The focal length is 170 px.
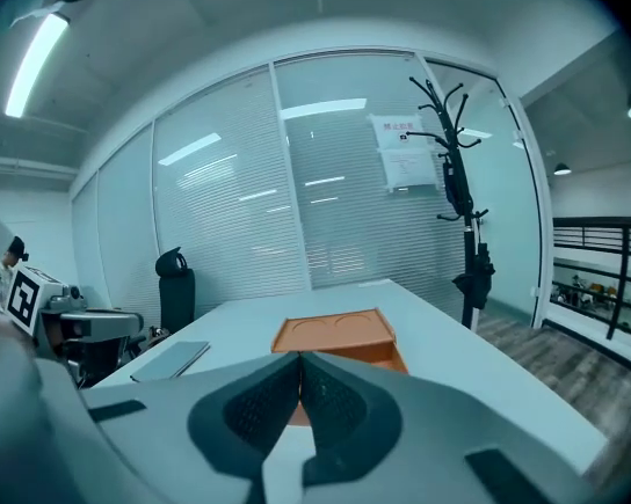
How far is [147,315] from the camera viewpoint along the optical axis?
1059mm

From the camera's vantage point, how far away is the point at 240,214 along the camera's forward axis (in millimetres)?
1008

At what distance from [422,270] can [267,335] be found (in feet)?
3.089

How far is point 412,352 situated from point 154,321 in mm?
1769

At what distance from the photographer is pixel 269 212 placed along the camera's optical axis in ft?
3.278

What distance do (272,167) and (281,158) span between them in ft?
0.261

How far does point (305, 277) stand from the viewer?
3.289ft

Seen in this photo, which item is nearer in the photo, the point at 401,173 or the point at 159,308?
the point at 401,173

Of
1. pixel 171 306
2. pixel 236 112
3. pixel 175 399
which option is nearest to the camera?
pixel 175 399

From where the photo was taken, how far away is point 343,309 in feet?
2.147

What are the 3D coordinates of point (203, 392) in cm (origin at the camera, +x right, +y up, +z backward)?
(-4.6, -5.8, -5.1)

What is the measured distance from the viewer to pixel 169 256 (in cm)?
83.5

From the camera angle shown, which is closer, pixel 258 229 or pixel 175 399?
pixel 175 399

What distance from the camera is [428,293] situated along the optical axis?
98.1 centimetres

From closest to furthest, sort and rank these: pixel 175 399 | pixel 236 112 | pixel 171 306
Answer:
pixel 175 399 < pixel 171 306 < pixel 236 112

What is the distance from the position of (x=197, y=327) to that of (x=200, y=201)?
83.0 centimetres

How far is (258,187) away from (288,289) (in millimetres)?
647

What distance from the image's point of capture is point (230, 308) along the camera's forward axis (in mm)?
852

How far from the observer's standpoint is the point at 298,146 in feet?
3.206

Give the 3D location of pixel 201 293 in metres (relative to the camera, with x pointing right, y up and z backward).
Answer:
(-0.799, -0.288, -1.053)

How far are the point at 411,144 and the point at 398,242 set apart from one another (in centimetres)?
61.5

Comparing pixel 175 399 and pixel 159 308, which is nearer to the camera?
pixel 175 399

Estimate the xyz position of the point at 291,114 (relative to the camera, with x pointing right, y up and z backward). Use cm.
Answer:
(-13.5, 89.3, -96.5)
